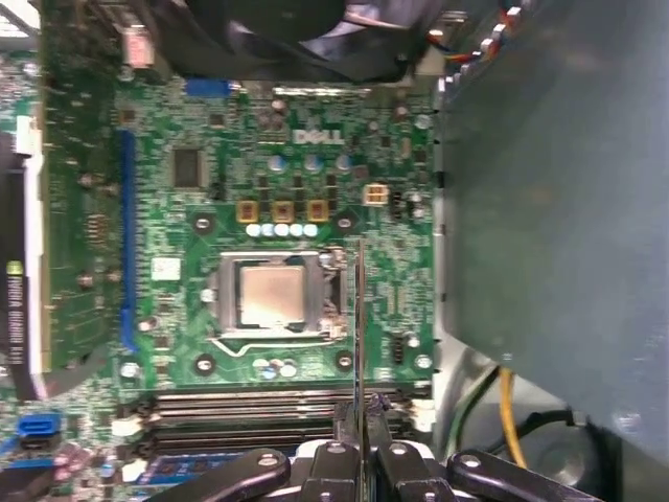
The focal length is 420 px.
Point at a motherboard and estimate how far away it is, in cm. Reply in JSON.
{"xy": [237, 237], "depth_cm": 21.9}
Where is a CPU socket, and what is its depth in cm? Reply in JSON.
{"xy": [275, 295], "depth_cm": 21.7}
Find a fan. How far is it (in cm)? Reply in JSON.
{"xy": [289, 41], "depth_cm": 14.1}
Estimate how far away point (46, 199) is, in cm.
14.6
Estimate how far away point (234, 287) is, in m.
0.217
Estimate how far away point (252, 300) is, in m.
0.217
